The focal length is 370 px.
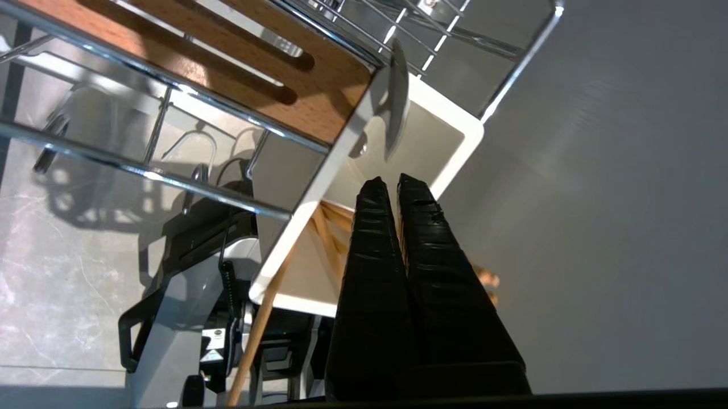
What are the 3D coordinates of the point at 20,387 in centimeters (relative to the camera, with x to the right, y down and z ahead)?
(-83.3, 44.6, 91.7)

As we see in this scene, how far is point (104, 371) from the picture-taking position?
95.6cm

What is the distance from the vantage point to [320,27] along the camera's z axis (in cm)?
16.0

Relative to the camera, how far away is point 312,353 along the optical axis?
0.813m

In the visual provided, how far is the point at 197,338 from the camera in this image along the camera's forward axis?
0.675 m

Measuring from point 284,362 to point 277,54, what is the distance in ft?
2.519

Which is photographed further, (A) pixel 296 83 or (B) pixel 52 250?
(B) pixel 52 250

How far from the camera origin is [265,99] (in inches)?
6.62

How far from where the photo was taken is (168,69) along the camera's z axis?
0.499 feet

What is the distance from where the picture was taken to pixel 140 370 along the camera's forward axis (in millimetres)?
686

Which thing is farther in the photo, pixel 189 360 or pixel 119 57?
pixel 189 360

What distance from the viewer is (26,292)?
81.3 cm

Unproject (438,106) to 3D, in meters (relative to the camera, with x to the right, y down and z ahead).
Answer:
(0.040, -0.052, 0.192)

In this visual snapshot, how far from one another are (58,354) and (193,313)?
53.7 cm

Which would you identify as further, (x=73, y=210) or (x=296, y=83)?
(x=73, y=210)

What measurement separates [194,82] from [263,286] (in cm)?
11.6

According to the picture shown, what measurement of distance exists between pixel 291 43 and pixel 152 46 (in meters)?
0.055

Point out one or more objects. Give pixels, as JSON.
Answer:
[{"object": "small dark grey spoon", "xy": [396, 91]}]
